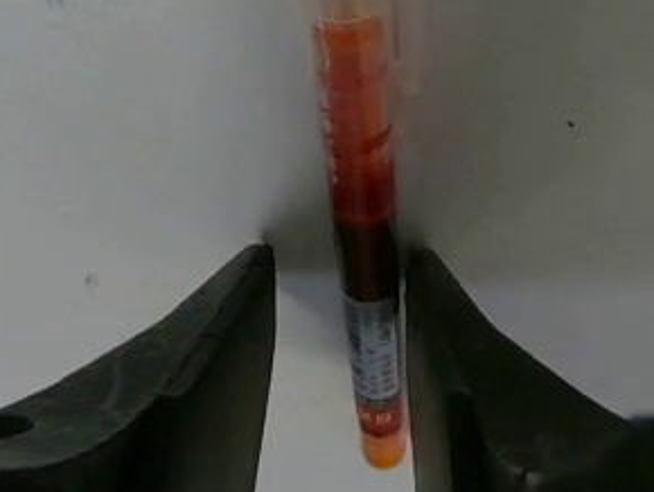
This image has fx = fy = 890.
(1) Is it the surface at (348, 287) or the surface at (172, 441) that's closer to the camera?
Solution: The surface at (172, 441)
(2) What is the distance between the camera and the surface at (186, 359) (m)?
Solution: 0.097 m
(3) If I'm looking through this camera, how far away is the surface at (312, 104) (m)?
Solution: 0.120 m
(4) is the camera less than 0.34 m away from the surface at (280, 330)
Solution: Yes
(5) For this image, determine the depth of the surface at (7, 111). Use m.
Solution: 0.129 m
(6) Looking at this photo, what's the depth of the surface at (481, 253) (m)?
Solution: 0.140 m
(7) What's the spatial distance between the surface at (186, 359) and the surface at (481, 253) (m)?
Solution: 0.059 m
